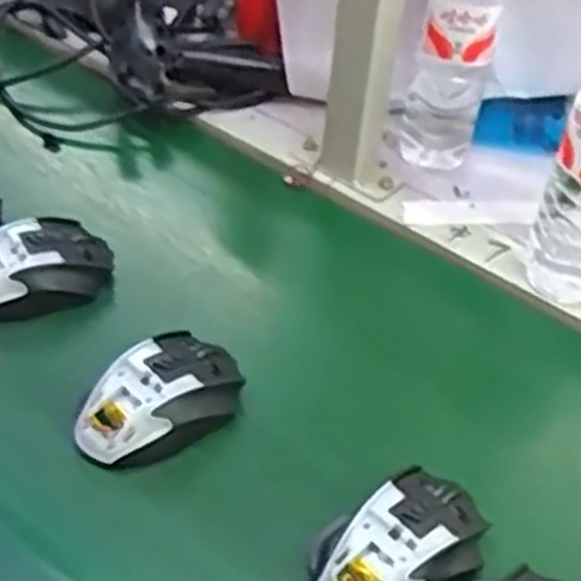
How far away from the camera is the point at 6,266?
0.682m

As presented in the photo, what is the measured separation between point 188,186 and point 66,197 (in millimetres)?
114

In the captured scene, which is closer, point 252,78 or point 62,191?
point 62,191

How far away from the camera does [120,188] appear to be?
0.837 metres

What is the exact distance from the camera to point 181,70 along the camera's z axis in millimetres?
901

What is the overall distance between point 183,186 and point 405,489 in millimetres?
405

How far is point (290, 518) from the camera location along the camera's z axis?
2.099 feet

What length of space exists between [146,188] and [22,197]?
11.2 centimetres

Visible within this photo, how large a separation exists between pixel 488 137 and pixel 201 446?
445mm

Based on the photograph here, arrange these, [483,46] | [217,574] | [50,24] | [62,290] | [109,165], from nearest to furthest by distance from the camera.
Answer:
[217,574] < [62,290] < [483,46] < [109,165] < [50,24]

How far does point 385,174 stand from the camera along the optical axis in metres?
0.829

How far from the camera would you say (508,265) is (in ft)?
2.517

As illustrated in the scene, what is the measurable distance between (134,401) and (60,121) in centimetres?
38.7

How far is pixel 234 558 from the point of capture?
0.593 m

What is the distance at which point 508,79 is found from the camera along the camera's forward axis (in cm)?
89.6

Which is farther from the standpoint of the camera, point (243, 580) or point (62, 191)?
point (62, 191)

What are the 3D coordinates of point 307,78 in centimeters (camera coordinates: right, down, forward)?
(1.5, -19.4, 89.6)

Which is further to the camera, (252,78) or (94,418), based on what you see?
(252,78)

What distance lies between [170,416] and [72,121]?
1.310ft

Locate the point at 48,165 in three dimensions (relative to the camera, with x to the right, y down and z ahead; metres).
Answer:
(-0.208, -0.106, 0.830)

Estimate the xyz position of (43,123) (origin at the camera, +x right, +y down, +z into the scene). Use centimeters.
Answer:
(-22.5, -15.0, 88.4)

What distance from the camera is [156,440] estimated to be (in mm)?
589

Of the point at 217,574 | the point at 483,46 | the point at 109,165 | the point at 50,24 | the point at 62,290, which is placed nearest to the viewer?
the point at 217,574
